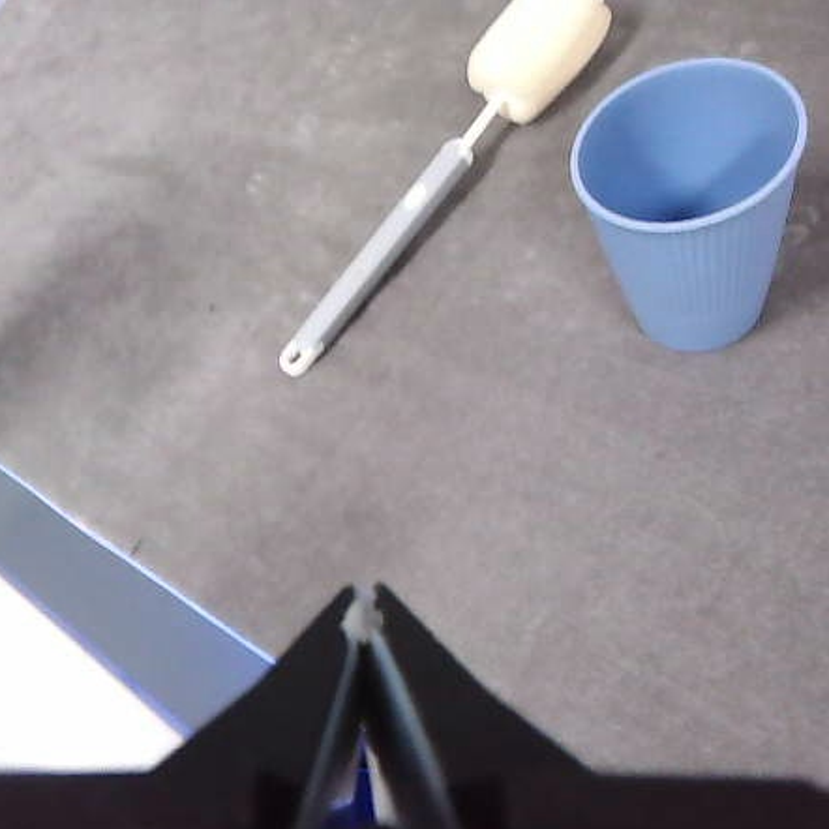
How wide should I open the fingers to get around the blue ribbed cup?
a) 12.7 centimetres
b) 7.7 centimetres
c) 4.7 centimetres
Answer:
b
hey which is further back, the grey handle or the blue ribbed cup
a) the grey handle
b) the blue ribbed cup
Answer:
a
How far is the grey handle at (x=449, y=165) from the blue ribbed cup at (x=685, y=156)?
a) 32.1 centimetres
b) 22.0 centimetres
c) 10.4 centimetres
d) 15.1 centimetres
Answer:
d
